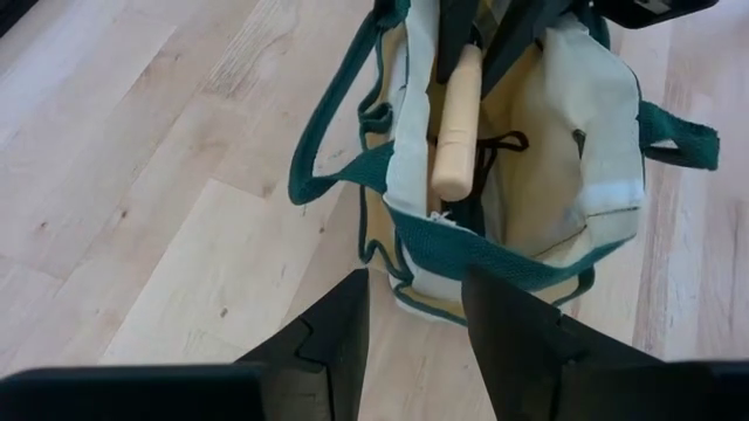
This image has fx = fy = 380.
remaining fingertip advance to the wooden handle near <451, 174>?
~49 mm
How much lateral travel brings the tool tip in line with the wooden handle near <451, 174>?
right: 19 mm
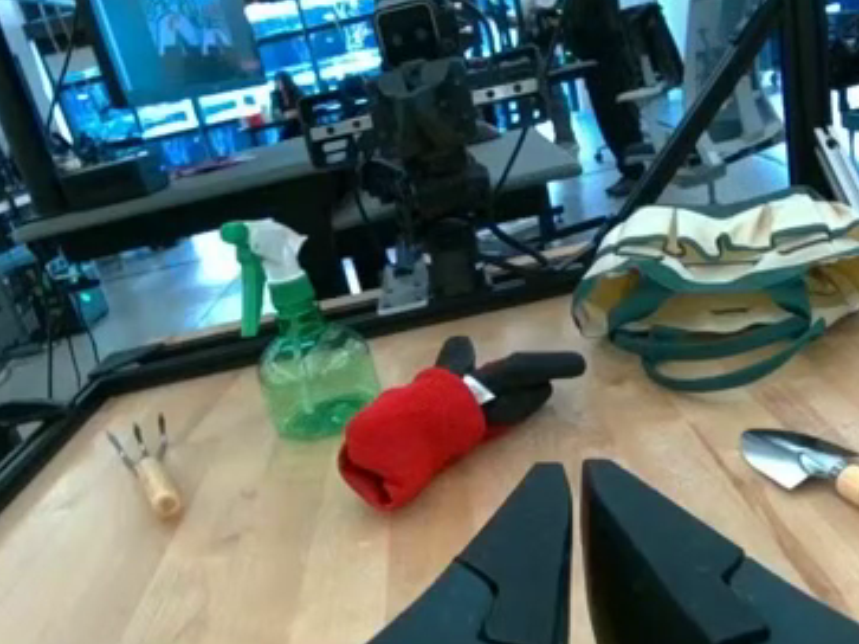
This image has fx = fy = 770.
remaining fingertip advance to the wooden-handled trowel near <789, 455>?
~272 mm
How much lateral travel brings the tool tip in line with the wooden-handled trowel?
right: 148 mm
